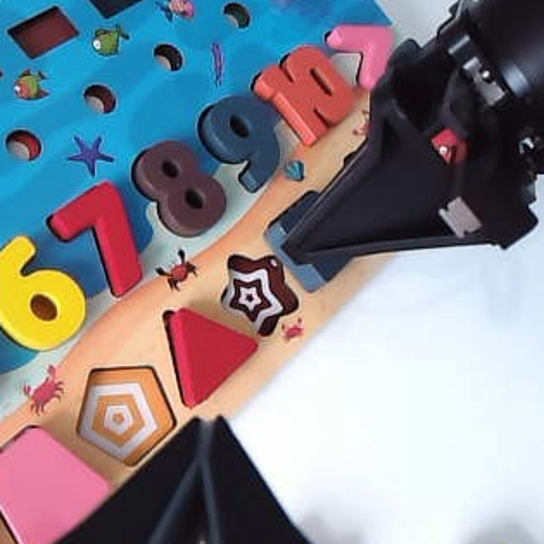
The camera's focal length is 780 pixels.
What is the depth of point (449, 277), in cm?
37.3
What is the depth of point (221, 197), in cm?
33.0
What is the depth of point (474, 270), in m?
0.378
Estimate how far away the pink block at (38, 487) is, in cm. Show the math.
Physical span ≈ 3.2 cm
Endpoints: (2, 517), (76, 456)
Span in pixels = sqrt((76 - 2)^2 + (517 - 456)^2) = 96 px
Distance from the camera = focal length * physical span / span in pixels = 780 * 3.2 / 96 = 26.0 cm
